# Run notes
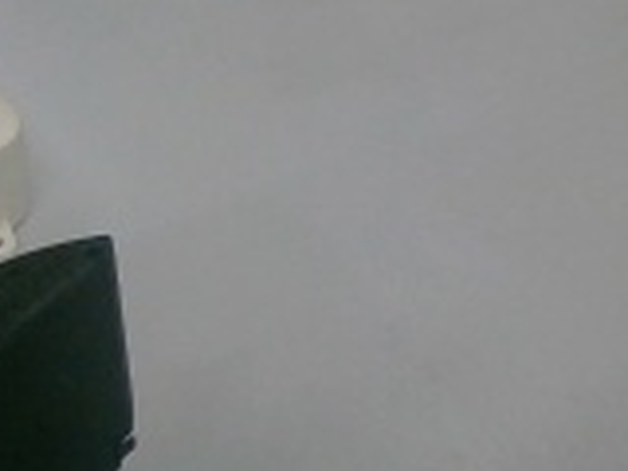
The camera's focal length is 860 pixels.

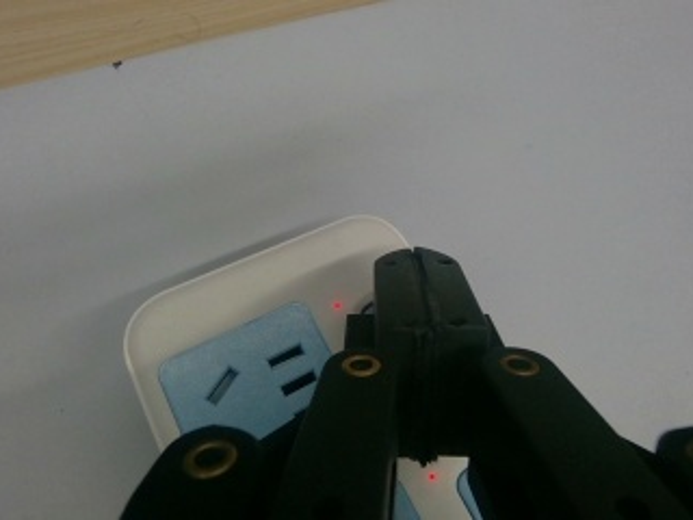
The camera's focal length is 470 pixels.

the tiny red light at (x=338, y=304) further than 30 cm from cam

nope

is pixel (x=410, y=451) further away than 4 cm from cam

yep

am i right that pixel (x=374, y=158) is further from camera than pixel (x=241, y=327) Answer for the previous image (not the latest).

yep

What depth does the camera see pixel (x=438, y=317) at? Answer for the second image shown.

The camera is 8.0 cm from pixel (x=438, y=317).

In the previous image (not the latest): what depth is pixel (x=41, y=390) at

That's 7.7 cm.

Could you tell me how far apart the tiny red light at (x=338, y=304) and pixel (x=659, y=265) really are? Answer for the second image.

Approximately 12.9 cm.

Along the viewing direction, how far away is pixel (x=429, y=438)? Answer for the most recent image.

The depth is 8.0 cm.

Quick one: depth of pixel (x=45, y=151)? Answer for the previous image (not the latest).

Depth: 25.7 cm.

